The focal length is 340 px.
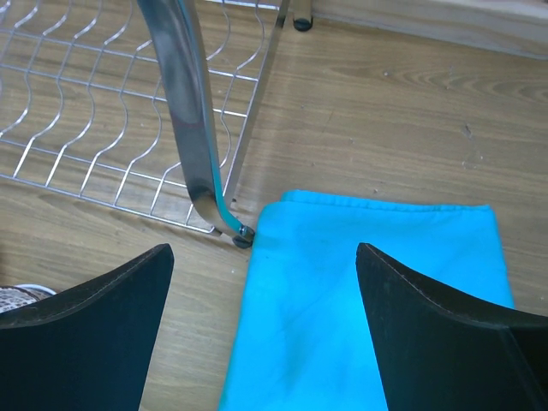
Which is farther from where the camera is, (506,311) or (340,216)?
(340,216)

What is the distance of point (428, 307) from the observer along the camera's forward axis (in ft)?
0.26

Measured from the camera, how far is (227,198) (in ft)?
1.18

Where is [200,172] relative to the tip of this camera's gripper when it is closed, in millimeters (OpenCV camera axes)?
(-37, -40, 44)

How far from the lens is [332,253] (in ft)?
1.00

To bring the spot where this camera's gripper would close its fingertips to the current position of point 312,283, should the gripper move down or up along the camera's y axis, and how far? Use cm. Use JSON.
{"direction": "down", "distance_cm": 4.8}

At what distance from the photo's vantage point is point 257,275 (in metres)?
0.30

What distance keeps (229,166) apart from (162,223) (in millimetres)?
95

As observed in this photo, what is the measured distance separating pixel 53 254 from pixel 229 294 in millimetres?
204

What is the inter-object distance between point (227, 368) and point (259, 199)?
0.17 m

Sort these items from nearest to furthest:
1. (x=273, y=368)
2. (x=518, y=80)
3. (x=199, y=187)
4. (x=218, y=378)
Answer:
(x=199, y=187) → (x=273, y=368) → (x=218, y=378) → (x=518, y=80)

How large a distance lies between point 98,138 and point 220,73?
0.533 feet

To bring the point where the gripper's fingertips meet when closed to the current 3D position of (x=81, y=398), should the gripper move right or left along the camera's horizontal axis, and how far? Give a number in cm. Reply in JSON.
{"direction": "left", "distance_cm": 4.1}

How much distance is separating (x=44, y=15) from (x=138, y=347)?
50.9 cm

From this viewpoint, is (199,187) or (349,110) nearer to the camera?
(199,187)

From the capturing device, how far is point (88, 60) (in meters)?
0.41

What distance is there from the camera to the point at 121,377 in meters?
0.10

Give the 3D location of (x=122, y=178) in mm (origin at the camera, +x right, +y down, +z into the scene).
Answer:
(-174, -33, 378)

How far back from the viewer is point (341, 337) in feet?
0.97

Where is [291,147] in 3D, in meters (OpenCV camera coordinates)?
(0.016, -0.065, 0.366)

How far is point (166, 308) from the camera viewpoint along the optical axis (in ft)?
1.13

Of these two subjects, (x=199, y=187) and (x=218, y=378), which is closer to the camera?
(x=199, y=187)

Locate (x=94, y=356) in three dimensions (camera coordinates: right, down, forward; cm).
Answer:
(-4.7, 3.9, 8.6)

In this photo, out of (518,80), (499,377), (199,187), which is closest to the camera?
(499,377)

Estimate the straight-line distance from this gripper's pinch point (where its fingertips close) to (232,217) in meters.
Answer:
0.11

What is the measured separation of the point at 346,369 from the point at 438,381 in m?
0.24

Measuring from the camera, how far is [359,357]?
292 mm
